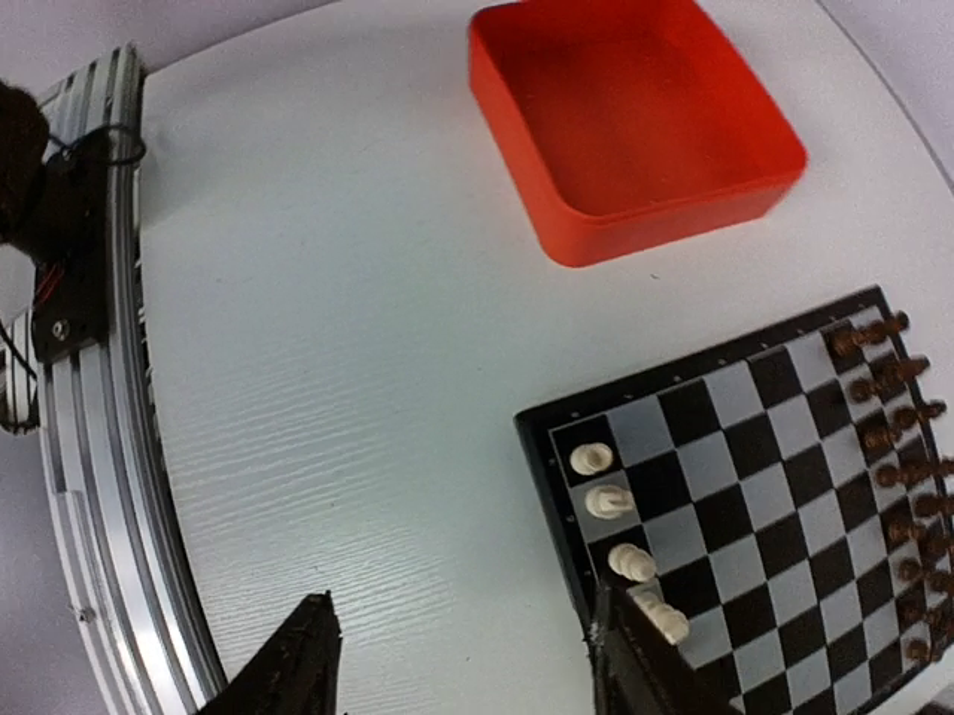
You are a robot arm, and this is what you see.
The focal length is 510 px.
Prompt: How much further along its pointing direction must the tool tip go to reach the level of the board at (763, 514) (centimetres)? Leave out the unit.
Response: 12

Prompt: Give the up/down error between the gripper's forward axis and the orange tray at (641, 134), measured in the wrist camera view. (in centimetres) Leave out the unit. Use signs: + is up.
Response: 8

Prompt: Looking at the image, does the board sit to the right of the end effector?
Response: Yes

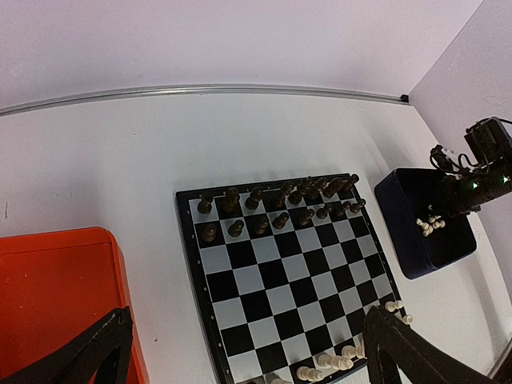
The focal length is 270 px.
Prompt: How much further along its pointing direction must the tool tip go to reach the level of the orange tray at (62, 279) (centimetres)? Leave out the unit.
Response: 12

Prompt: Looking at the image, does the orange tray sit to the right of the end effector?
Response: No

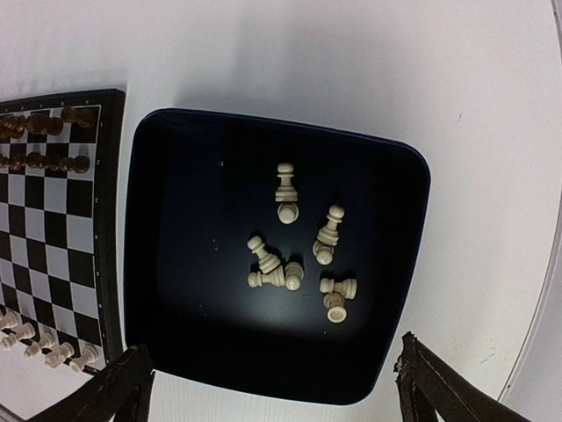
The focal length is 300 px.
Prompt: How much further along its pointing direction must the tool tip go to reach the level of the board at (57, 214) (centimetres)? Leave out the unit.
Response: 14

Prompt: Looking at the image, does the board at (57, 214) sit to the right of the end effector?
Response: No

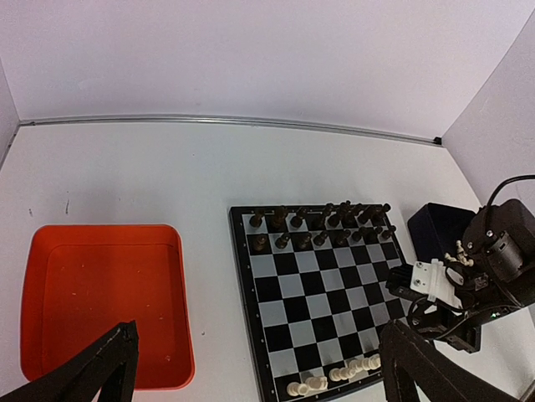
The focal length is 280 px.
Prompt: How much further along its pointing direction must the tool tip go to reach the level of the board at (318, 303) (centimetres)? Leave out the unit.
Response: 20

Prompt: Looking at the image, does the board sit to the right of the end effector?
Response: Yes

